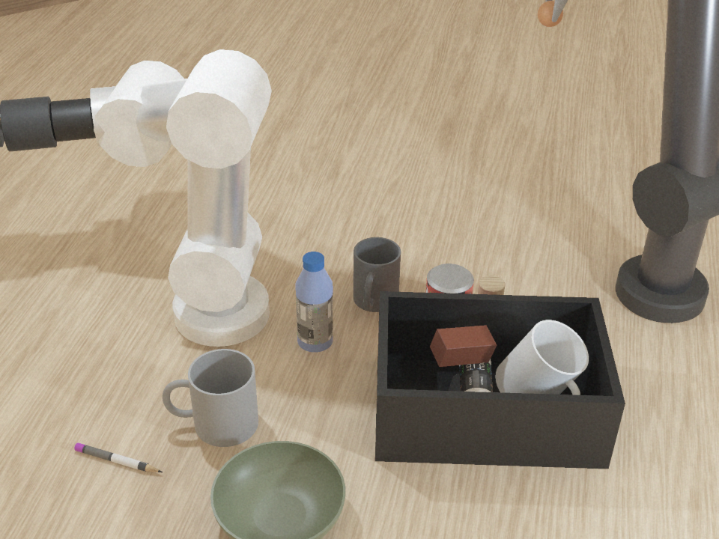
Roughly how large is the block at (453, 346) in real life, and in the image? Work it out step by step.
True size ≈ 8.5 cm
Opposite edges: (431, 348), (495, 343)
Apparent size = √((495 - 431)² + (348 - 343)²) = 64 px
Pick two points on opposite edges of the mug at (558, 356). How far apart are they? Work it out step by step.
True size ≈ 10.3 cm
Opposite edges: (507, 355), (588, 358)
Apparent size = √((588 - 507)² + (358 - 355)²) = 81 px
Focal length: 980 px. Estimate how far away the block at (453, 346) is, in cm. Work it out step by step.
Distance from the camera = focal length · true size / apparent size = 980 · 8.5 / 64 = 130.2 cm
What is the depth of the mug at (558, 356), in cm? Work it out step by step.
Distance from the camera = focal length · true size / apparent size = 980 · 10.3 / 81 = 124.6 cm
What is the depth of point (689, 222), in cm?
136.0
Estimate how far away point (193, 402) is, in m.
1.251
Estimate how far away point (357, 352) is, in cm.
142.2
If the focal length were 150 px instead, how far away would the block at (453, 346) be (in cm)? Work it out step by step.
Distance from the camera = focal length · true size / apparent size = 150 · 8.5 / 64 = 19.9 cm
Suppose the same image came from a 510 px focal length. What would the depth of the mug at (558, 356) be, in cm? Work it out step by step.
Distance from the camera = focal length · true size / apparent size = 510 · 10.3 / 81 = 64.9 cm
